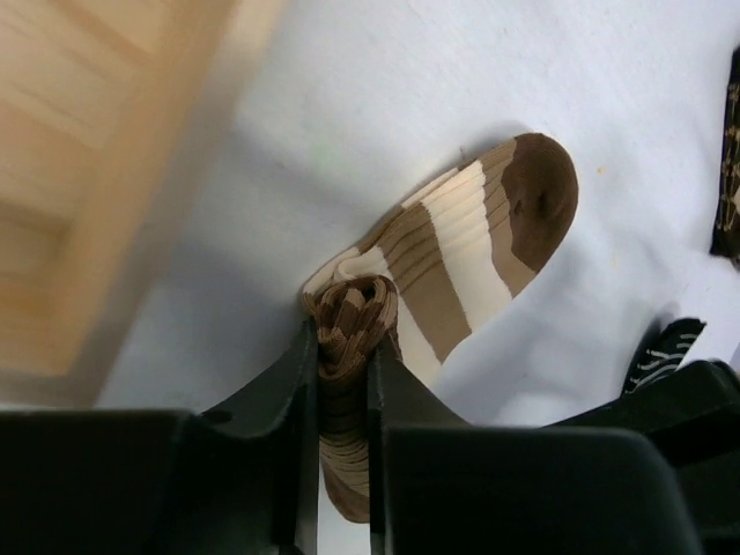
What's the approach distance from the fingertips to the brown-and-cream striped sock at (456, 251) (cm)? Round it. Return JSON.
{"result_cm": 4}
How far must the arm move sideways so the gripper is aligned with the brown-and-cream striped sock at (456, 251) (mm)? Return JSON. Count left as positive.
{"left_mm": -40}
